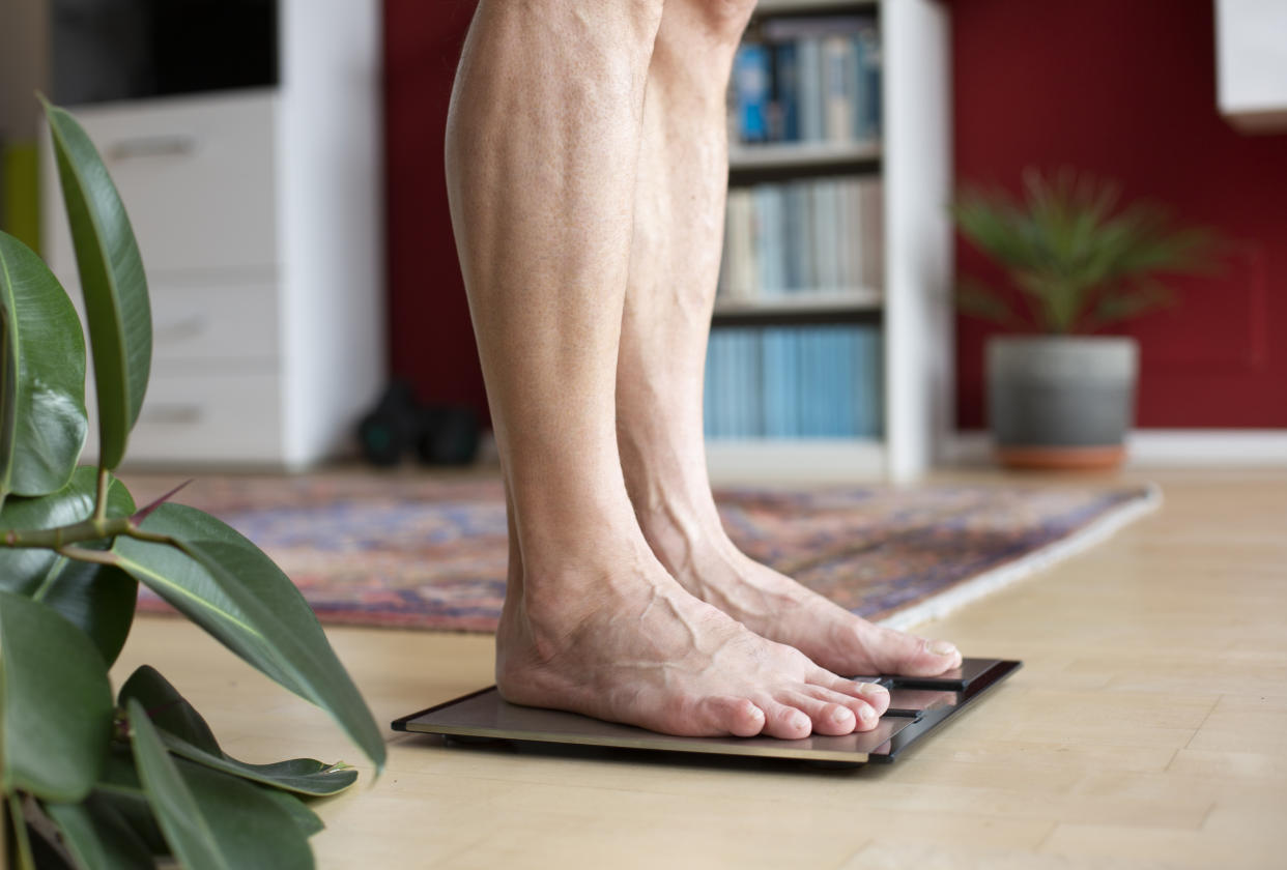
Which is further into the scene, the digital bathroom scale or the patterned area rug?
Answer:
That's the patterned area rug.
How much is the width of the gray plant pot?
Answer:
0.22 m
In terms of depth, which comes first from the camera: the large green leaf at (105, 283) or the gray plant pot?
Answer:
Closer: the large green leaf
